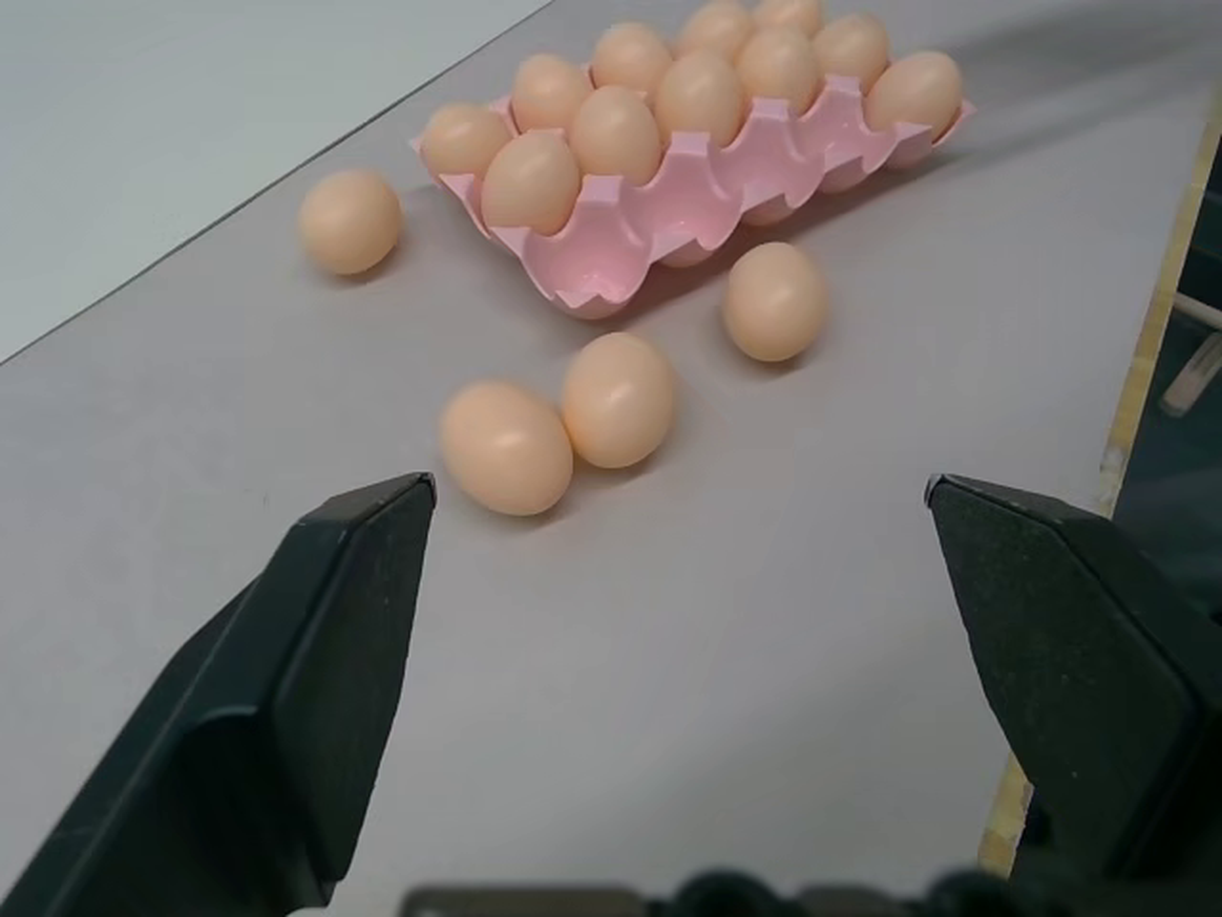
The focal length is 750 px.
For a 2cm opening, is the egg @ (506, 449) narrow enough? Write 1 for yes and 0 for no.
0

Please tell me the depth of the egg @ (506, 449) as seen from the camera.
22.4cm

